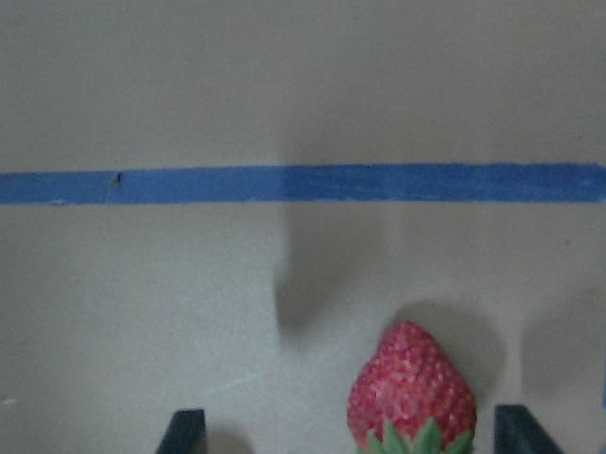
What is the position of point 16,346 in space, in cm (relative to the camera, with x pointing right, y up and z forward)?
(-9.4, -3.9, 19.9)

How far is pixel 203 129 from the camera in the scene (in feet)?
0.544

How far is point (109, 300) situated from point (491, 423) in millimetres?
117

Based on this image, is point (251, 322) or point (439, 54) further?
point (251, 322)

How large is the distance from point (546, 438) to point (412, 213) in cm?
6.1

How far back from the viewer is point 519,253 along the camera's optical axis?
15.5 centimetres

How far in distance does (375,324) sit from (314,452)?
46 millimetres

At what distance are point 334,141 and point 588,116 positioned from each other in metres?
0.061

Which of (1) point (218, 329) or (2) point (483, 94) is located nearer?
(2) point (483, 94)

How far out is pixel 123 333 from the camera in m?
0.188

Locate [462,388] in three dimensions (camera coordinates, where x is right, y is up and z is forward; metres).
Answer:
(0.043, -0.043, 0.163)

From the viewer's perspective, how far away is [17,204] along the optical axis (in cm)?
18.6

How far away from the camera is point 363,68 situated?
0.152 metres

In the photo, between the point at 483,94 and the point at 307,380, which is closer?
the point at 483,94

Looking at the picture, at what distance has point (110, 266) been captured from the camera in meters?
0.183

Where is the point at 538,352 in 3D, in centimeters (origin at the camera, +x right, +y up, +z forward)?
(6.2, -3.3, 16.0)

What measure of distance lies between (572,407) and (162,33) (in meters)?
0.148

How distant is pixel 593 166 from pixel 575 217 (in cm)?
1.3

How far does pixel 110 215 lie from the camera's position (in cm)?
17.9

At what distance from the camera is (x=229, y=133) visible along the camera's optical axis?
0.165m

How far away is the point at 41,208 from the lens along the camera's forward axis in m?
0.184
